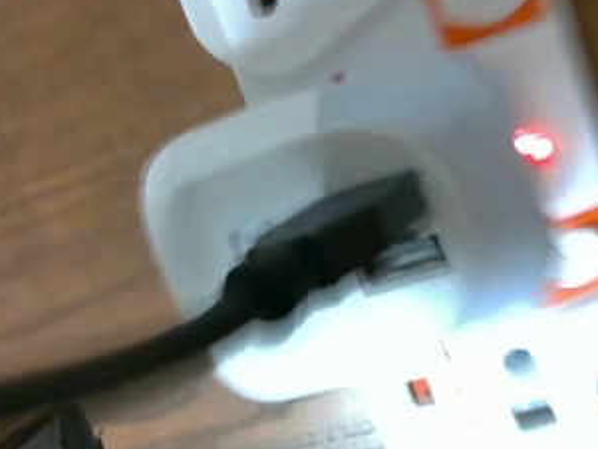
Depth check: which is nearer the camera, pixel (404, 163) or pixel (14, 259)?
pixel (404, 163)
Under 0.1 meters from the camera, pixel (2, 199)?
no
Camera-wise, pixel (269, 446) or pixel (485, 271), which is closer?
pixel (485, 271)
Can you estimate how far pixel (485, 271) is from pixel (440, 140)?
approx. 0.022 meters
Estimate how far from the lens pixel (573, 251) is.
approx. 0.129 meters
How far is pixel (440, 140) from me, looking through this camera?
approx. 0.097 meters
Please estimate how far pixel (14, 259) lies from pixel (404, 163).
approx. 0.146 meters
